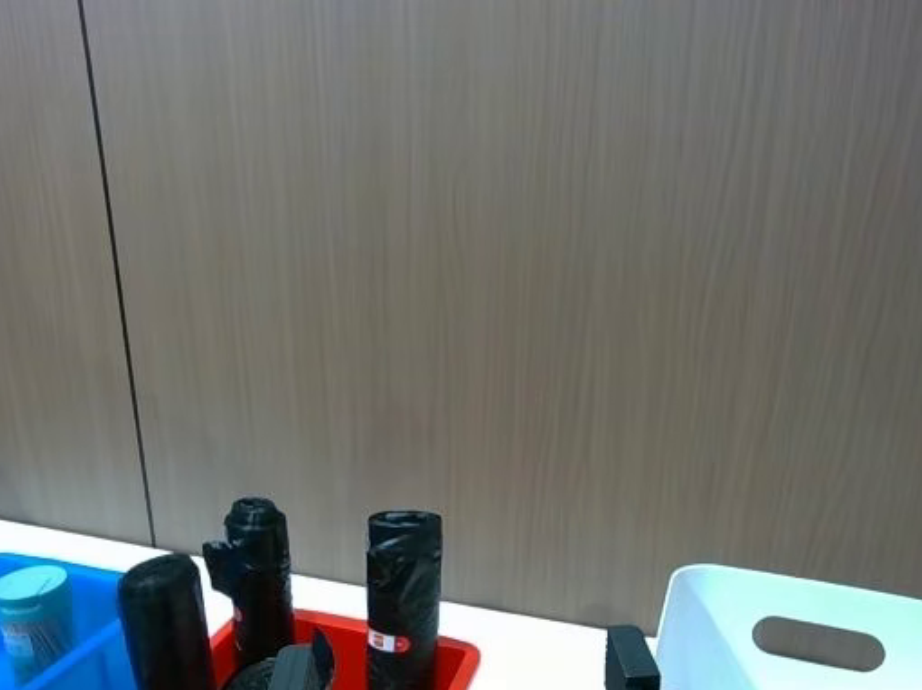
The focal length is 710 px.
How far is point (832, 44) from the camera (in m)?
0.448
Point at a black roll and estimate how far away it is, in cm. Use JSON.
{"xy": [402, 537], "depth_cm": 42.1}
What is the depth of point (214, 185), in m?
0.607
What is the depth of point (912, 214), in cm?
46.3
